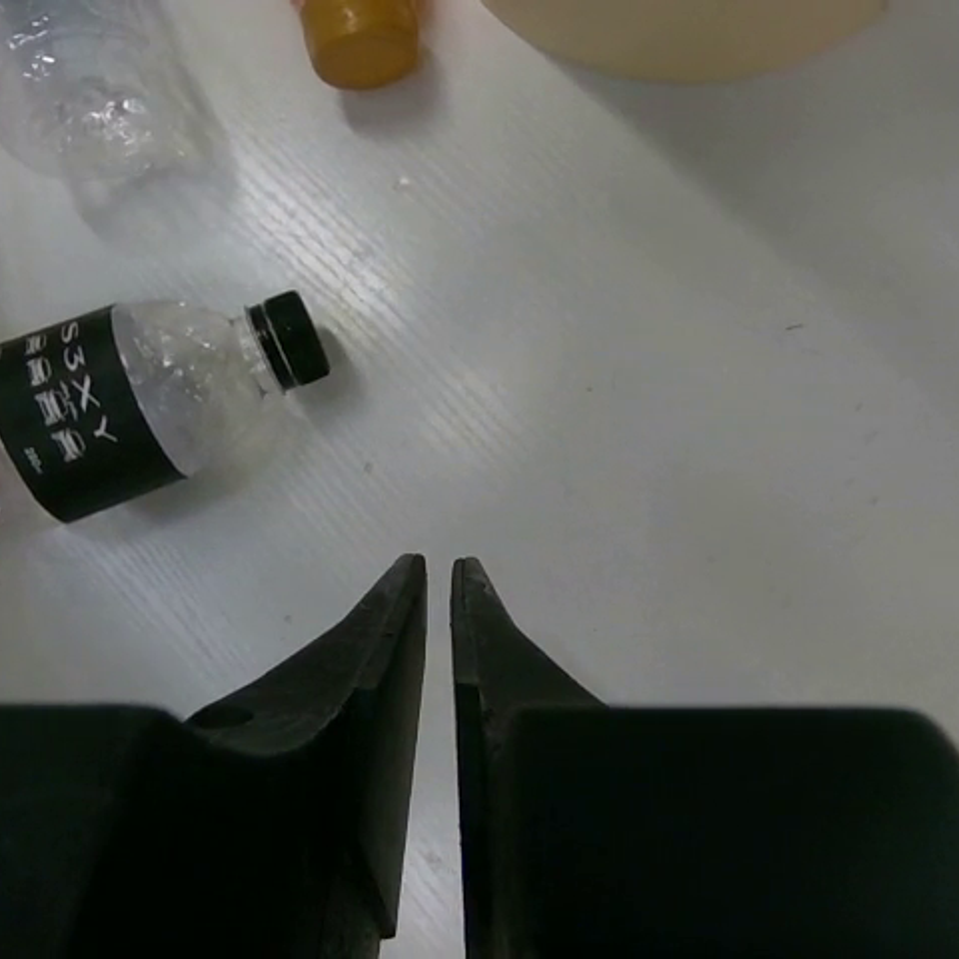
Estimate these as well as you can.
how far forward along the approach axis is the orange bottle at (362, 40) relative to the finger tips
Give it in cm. 20.5
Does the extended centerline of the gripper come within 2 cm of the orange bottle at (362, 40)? nope
